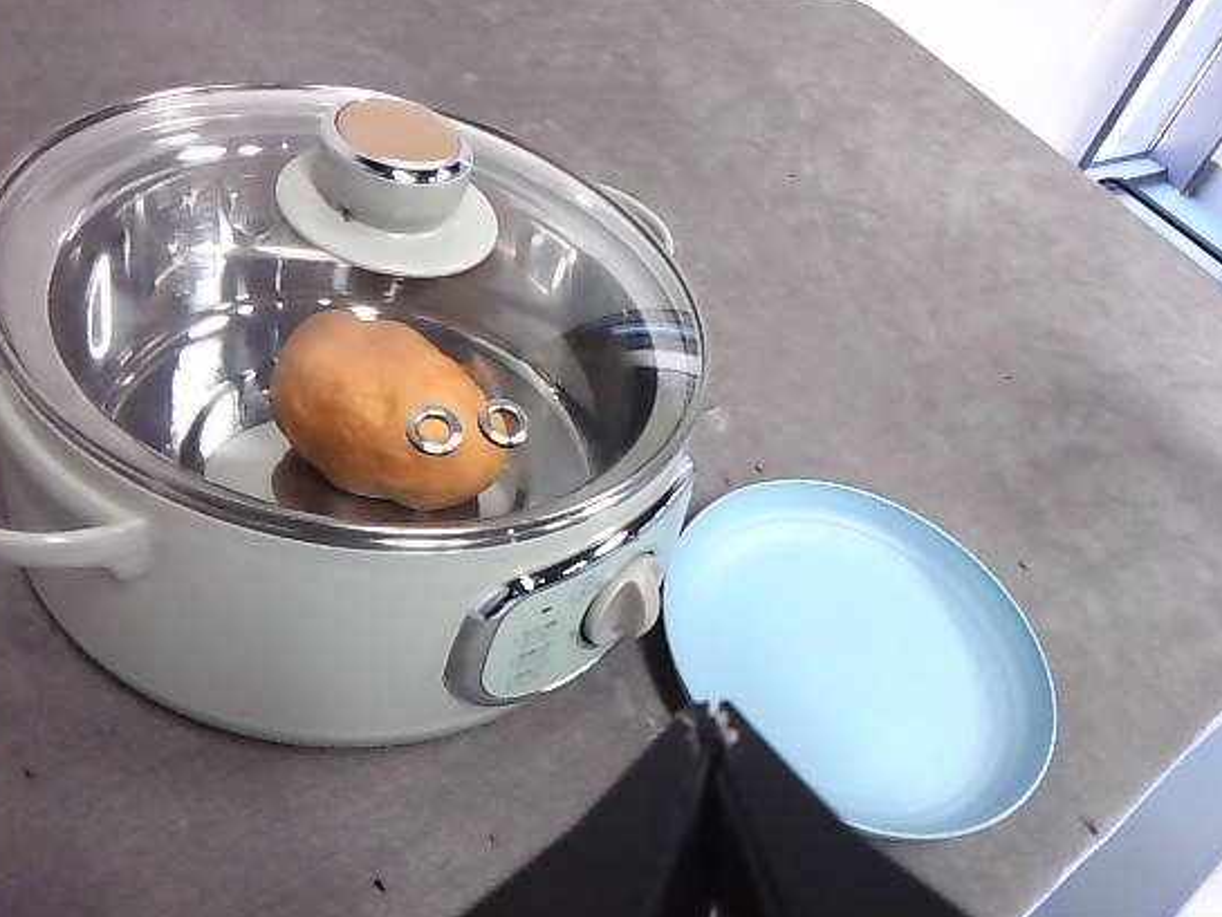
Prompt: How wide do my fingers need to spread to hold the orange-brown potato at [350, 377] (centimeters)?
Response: Somewhere near 8.9 centimeters.

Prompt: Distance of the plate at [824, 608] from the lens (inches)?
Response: I'd say 20.0 inches.

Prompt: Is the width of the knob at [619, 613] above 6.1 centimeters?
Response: nope

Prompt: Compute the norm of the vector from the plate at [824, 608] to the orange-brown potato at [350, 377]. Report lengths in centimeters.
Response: I'd say 25.0 centimeters.

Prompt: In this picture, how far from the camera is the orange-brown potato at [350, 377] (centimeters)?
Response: Somewhere near 37.4 centimeters.

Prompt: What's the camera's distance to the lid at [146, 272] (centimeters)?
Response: Looks like 37.5 centimeters.

